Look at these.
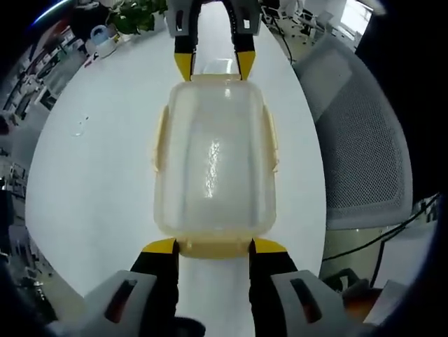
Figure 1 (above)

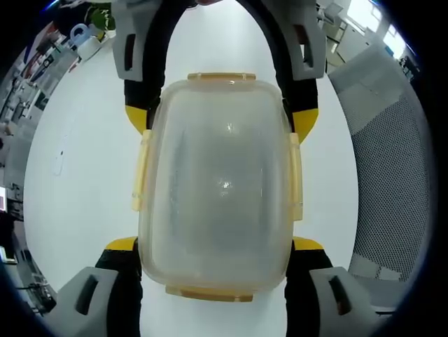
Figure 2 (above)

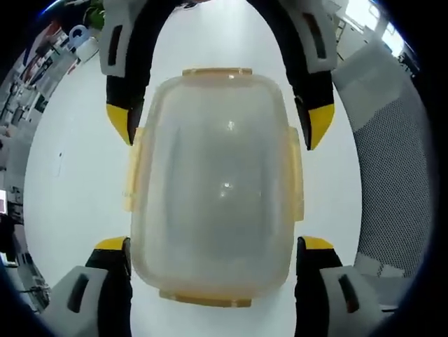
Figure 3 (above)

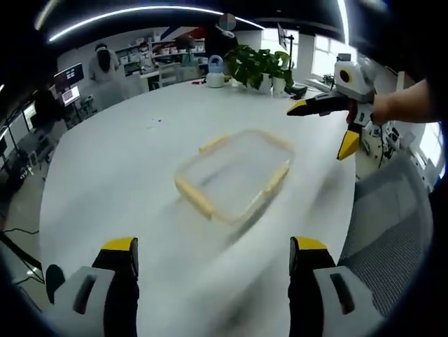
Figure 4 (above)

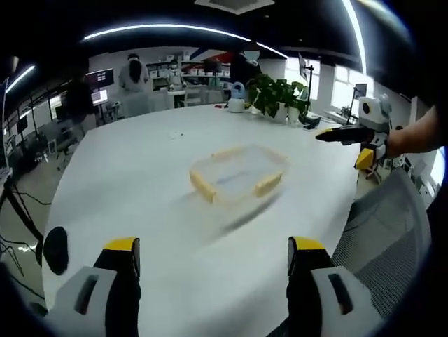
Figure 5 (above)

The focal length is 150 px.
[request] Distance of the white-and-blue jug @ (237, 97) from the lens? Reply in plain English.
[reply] Maybe 93.1 cm.
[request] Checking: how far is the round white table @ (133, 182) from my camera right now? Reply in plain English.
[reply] 30.7 cm or so.
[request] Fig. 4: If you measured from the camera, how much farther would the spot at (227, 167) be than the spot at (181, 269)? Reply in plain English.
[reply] Roughly 13.8 cm farther from the camera.
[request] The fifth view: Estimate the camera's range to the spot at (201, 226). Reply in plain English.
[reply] Its depth is about 22.9 cm.
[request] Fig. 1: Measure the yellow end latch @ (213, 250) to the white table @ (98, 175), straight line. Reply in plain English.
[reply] Around 28.5 cm, point to point.
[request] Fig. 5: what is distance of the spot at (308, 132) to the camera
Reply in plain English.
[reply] 72.2 cm or so.
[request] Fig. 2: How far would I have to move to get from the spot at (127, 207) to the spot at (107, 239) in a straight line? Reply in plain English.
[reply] Best guess: 7.2 cm.
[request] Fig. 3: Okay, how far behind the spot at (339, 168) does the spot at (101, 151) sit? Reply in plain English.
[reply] The spot at (101, 151) is farther by 2.7 cm.
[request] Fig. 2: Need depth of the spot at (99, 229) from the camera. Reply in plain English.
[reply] Estimated at 15.8 cm.
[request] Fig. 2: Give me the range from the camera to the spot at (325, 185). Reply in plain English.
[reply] Looks like 15.7 cm.
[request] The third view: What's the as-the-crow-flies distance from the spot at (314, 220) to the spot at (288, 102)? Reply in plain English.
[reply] It comes to 15.7 cm.
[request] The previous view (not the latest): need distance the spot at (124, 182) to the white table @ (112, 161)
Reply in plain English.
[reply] 10.5 cm or so.
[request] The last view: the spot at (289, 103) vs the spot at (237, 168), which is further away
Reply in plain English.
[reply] The spot at (289, 103) is deeper.
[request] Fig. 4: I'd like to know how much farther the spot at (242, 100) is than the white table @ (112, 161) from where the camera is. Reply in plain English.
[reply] My estimate is 31.6 cm.
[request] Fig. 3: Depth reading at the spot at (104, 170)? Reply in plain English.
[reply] It's about 17.1 cm away.
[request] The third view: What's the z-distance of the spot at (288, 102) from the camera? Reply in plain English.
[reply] 17.8 cm from the camera.
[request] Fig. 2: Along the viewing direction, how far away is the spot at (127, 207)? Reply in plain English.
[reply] Roughly 16.4 cm.
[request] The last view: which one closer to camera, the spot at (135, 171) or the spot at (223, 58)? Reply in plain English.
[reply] The spot at (135, 171) is the nearer one.
